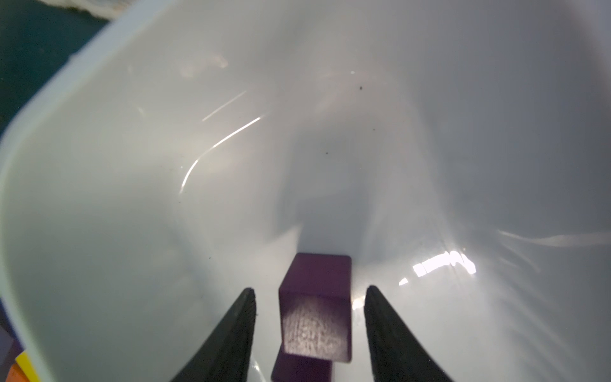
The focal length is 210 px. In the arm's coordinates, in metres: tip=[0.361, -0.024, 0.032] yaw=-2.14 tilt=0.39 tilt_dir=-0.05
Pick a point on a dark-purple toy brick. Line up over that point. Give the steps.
Dark-purple toy brick: pixel (313, 298)
Spot straight below the gripper: (306, 302)
Offset right in the picture ~ 0.005 m
Offset up in the picture ~ 0.012 m
Picture right, in the arm's axes = (cos(yaw), sin(yaw)) = (cos(-2.14), sin(-2.14)) = (-0.539, -0.842)
Picture up, in the arm's axes = (-sin(yaw), cos(yaw)) = (0.842, -0.539)
Move = offset right * picture right + offset up * picture up = 0.005 * (-0.539, -0.842) + 0.012 * (0.842, -0.539) = (0.007, -0.011) m
New position = tip + move = (0.361, -0.024) + (0.007, -0.011) = (0.368, -0.035) m
Distance to move = sqrt(0.007**2 + (-0.011)**2) = 0.013 m
Already lined up (within 0.02 m)? 0.013 < 0.02, so yes
